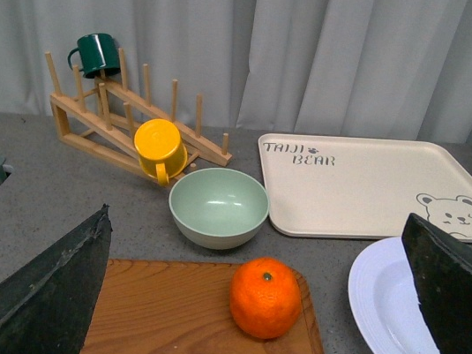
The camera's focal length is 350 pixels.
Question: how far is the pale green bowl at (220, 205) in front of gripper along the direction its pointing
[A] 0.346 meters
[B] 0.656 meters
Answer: [A]

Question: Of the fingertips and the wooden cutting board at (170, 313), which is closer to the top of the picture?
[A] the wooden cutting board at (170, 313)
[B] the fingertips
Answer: [B]

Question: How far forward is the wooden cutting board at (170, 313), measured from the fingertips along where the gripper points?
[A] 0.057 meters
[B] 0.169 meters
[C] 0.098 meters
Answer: [B]

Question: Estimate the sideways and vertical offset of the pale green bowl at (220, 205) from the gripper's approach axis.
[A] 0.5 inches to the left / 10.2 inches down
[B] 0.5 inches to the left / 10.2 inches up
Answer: [A]

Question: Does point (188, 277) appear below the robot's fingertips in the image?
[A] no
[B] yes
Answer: [B]

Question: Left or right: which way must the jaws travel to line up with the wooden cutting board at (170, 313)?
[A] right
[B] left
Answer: [B]

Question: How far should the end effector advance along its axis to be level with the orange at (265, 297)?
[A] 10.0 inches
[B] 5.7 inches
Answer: [B]

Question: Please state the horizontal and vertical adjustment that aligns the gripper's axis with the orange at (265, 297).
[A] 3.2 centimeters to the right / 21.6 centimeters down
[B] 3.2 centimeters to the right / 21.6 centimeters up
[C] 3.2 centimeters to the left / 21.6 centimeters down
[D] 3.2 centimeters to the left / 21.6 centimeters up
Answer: [A]

